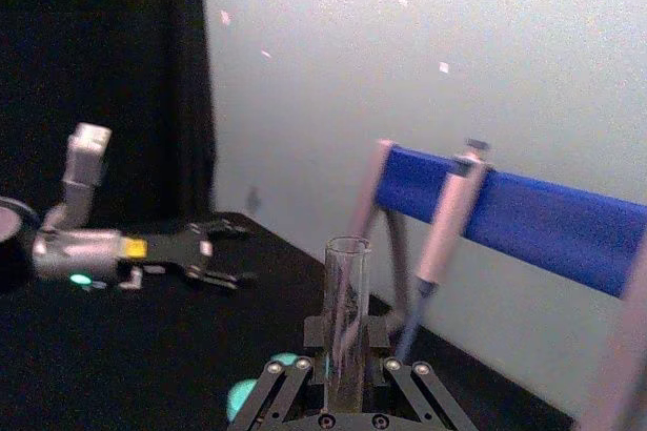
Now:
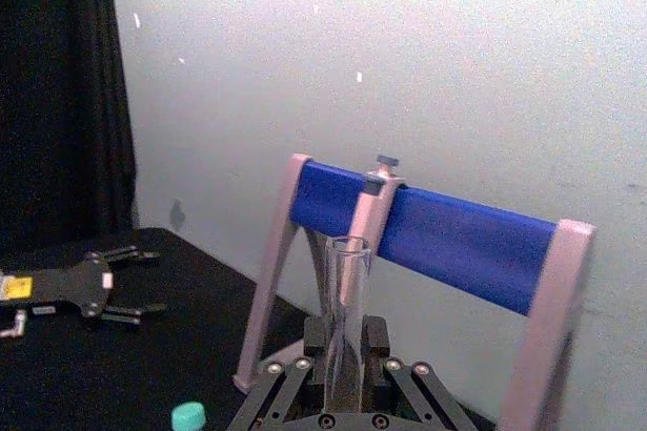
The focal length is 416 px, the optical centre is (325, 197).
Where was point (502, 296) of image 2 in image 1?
[592, 278]
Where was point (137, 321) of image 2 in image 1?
[233, 285]
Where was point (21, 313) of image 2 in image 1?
[137, 270]
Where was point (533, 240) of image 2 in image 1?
[628, 223]
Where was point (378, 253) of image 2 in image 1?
[462, 236]
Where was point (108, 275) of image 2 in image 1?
[207, 244]
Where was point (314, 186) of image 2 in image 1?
[398, 170]
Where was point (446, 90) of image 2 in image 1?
[534, 79]
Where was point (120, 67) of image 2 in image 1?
[206, 61]
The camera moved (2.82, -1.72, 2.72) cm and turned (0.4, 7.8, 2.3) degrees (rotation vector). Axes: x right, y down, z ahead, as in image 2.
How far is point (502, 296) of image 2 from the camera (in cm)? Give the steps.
In image 1: (592, 278)
Lens distortion: small
Corrected for the turn = (592, 278) rotated by (-0.4, -7.8, -2.3) degrees = (521, 266)
Shift in y = 266 - 296 = -30 px
Pixels from centre = 266 - 197 = 69 px
Depth = (focal length * move down - pixels from centre * move ahead) / shift = (416 * (-1.72) - 69 * 2.72) / (-30) = (-715.52 - 187.68) / (-30) = -903.2 / (-30) = 30.1 cm
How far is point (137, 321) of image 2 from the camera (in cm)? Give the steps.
In image 1: (233, 285)
Lens distortion: small
Corrected for the turn = (233, 285) rotated by (-0.4, -7.8, -2.3) degrees = (175, 297)
Shift in x = 175 - 137 = 38 px
Pixels from centre = 175 - 325 = -150 px
Depth = (focal length * move right - pixels from centre * move ahead) / shift = (416 * 2.82 - (-150) * 2.72) / 38 = (1173.12 - (-408)) / 38 = 1581.12 / 38 = 41.6 cm
